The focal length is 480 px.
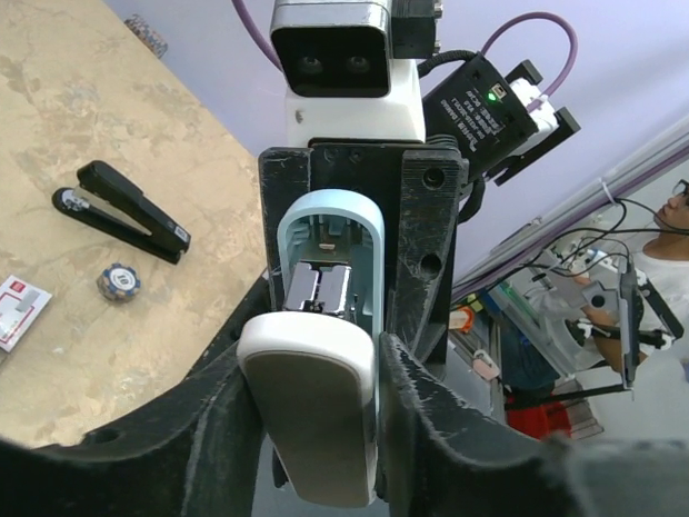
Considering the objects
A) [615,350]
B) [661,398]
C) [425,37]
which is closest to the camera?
[425,37]

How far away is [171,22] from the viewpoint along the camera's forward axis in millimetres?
823

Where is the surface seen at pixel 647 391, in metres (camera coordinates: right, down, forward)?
(1.734, 0.763, 2.691)

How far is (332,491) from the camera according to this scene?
0.15 meters

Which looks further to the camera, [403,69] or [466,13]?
[466,13]

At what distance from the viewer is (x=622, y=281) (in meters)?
0.72

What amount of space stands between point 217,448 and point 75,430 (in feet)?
1.33

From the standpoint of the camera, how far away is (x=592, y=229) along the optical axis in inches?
32.20

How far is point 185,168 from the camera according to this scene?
2.334ft

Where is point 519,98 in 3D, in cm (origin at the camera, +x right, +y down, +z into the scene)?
(8.9, -8.1, 24.1)

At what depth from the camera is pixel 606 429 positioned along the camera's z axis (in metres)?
2.77

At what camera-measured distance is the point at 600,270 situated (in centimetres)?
88.5

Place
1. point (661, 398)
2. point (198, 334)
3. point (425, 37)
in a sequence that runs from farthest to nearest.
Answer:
1. point (661, 398)
2. point (198, 334)
3. point (425, 37)

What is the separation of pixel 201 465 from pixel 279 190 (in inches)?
5.01

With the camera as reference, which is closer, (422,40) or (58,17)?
(422,40)

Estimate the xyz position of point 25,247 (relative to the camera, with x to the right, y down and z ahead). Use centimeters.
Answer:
(-31.3, -1.1, 46.6)

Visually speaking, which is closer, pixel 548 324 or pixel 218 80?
pixel 218 80

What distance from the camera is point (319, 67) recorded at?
0.18m

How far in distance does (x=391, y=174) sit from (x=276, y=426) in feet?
0.36

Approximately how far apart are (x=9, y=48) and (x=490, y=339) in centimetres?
108.5

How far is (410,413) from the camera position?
3.26 inches

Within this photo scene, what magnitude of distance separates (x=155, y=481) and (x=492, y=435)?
0.155ft

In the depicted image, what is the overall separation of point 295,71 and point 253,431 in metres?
0.13
